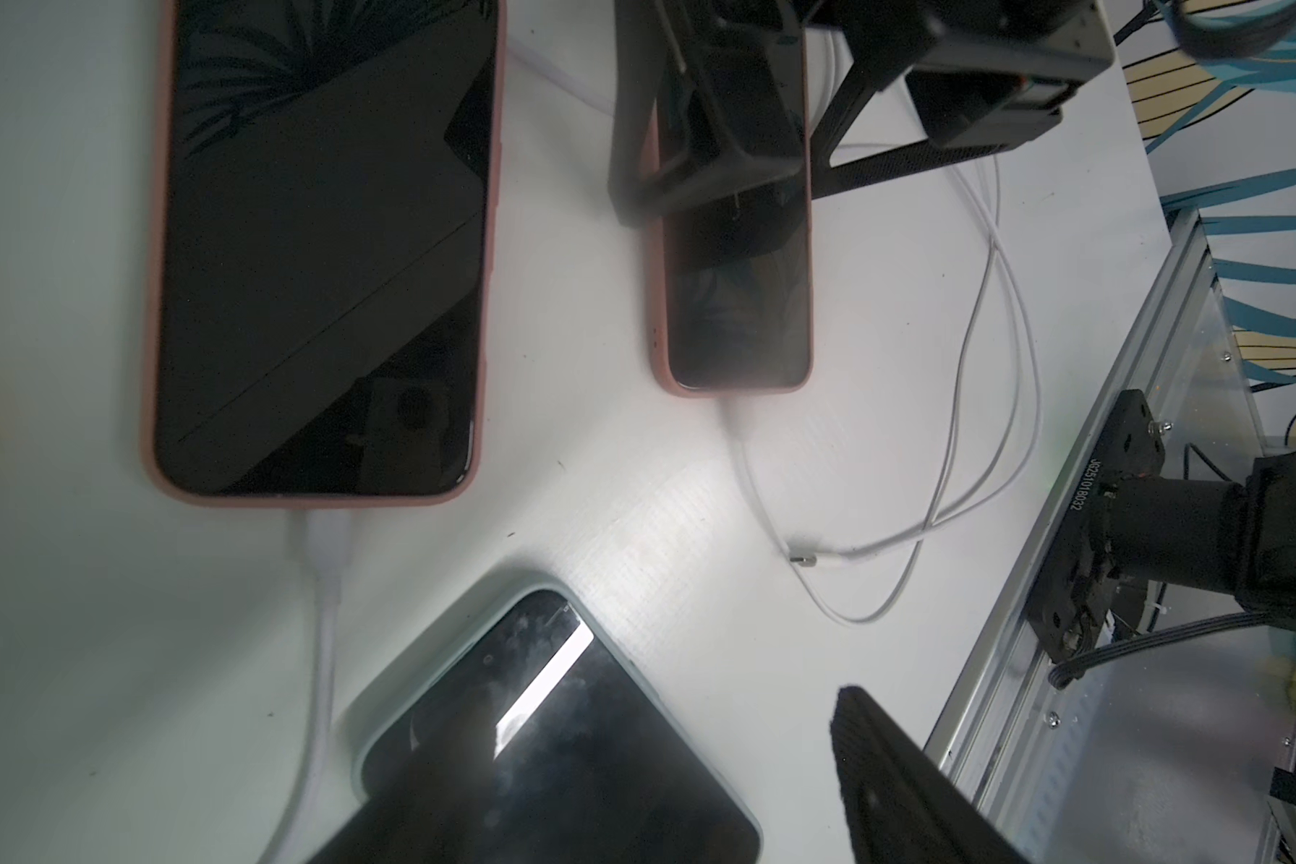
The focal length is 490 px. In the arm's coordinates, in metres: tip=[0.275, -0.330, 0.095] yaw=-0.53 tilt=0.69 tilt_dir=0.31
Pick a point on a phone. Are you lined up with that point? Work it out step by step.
Phone: at (327, 173)
Going straight down, the gripper lands at: (560, 606)
Gap right in the picture ≈ -0.062 m
Gap up in the picture ≈ 0.113 m
Picture right, in the arm's axes = (cos(yaw), sin(yaw)) = (cos(-0.53), sin(-0.53)) = (0.863, -0.506)
Picture up, in the arm's axes = (-sin(yaw), cos(yaw)) = (0.506, 0.863)
Move = gap right × picture right + gap up × picture up = -0.062 × (0.863, -0.506) + 0.113 × (0.506, 0.863) = (0.004, 0.129) m
Target = tip + move = (0.275, -0.330) + (0.004, 0.129) = (0.279, -0.201) m
Length of the move = √(0.004² + 0.129²) = 0.129 m
Lined up (within 0.02 m)? 0.129 ≥ 0.02, so no
